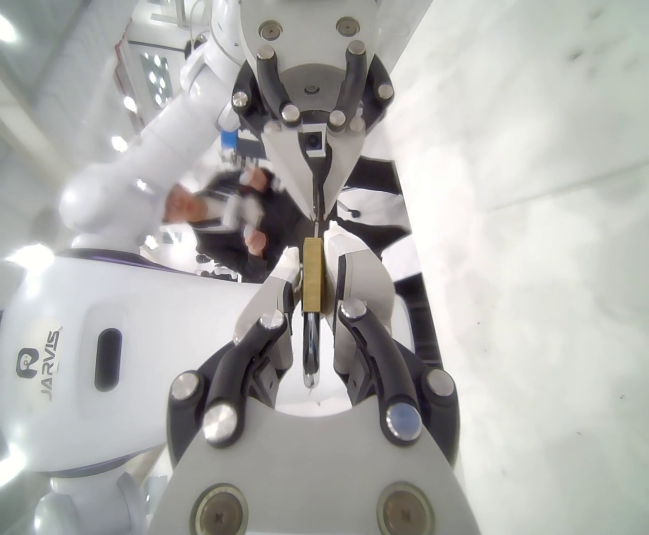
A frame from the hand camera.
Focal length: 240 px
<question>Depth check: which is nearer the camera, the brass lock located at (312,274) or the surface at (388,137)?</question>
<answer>the brass lock located at (312,274)</answer>
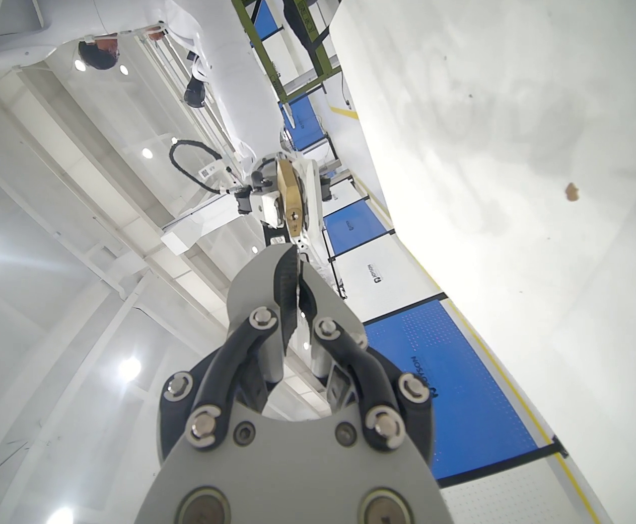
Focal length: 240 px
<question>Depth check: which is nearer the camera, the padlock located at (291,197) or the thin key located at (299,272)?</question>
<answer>the thin key</answer>
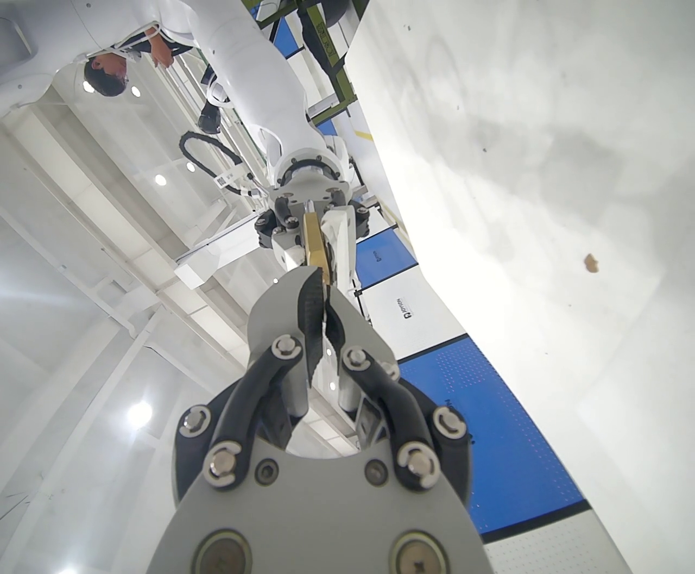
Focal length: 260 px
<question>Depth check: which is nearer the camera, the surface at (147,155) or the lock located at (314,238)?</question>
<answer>the lock located at (314,238)</answer>
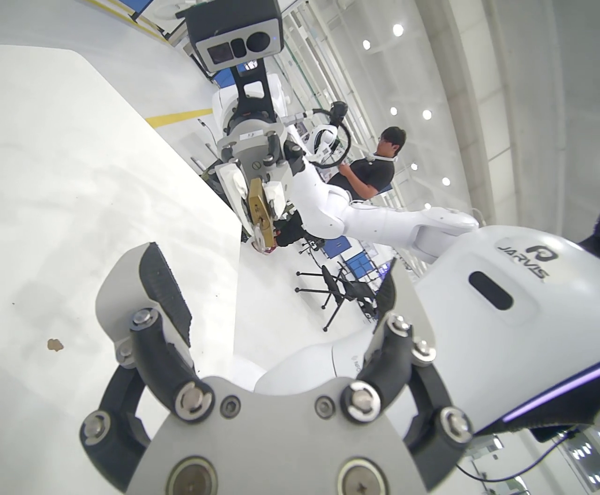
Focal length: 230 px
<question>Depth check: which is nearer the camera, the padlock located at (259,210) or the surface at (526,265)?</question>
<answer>the padlock located at (259,210)</answer>
